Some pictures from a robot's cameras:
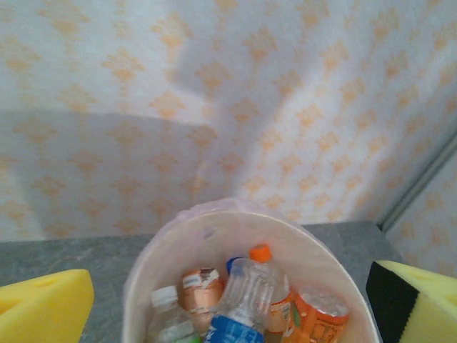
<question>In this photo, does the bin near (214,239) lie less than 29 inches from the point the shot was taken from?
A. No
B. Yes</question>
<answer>B</answer>
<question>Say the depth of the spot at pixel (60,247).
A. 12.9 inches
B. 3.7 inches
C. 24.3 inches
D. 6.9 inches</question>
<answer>C</answer>
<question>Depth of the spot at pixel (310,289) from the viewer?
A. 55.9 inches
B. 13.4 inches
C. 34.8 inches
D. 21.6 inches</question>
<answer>B</answer>
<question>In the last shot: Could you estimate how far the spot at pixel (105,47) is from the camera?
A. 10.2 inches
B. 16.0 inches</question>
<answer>B</answer>
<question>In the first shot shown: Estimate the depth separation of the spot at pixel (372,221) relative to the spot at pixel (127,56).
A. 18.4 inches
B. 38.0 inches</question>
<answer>A</answer>
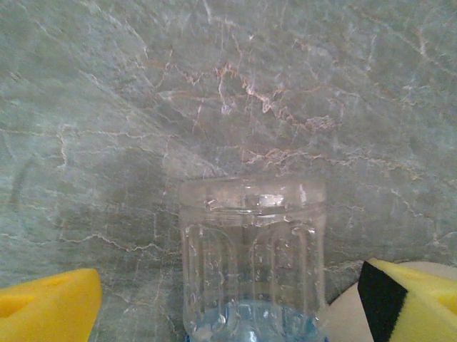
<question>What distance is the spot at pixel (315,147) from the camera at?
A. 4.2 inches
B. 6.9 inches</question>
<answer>B</answer>
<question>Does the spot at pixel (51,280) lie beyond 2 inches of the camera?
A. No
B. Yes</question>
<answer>B</answer>
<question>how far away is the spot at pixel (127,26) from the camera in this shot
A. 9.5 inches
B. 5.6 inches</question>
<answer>B</answer>
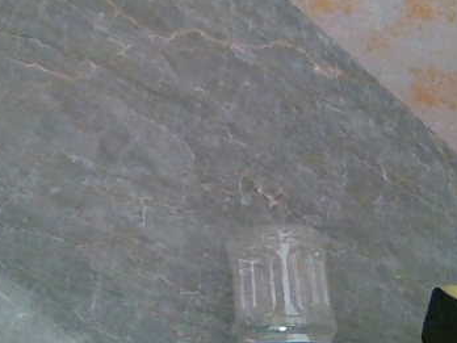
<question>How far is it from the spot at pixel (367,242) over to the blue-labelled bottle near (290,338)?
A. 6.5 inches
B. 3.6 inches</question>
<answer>A</answer>
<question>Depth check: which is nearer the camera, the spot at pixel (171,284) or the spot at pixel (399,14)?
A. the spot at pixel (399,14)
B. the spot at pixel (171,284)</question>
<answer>B</answer>
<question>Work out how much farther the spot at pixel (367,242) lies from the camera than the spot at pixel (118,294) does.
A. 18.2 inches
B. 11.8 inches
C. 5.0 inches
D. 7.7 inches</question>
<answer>C</answer>
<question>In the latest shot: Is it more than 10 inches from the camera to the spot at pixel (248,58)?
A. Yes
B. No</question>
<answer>A</answer>
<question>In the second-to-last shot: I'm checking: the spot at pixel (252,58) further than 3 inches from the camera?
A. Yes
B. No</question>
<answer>A</answer>
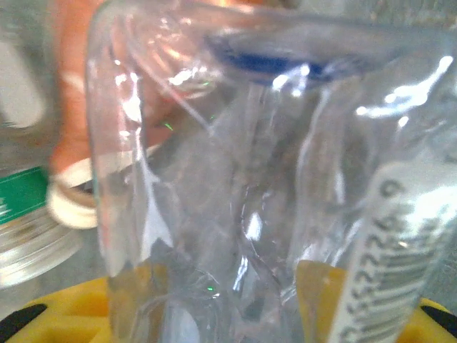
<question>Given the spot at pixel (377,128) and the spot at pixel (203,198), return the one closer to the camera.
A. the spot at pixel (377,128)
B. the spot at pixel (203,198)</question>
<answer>A</answer>
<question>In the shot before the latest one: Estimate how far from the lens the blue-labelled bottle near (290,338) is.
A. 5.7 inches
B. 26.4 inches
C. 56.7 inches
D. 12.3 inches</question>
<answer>D</answer>
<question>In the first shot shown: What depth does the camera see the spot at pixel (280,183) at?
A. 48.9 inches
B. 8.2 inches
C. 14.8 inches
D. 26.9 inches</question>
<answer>D</answer>
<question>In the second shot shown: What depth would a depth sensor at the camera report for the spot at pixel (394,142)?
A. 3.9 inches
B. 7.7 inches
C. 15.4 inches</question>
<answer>B</answer>
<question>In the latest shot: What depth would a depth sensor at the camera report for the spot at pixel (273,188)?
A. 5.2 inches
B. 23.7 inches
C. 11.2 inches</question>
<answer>A</answer>
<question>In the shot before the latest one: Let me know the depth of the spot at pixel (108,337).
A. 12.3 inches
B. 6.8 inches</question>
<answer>A</answer>
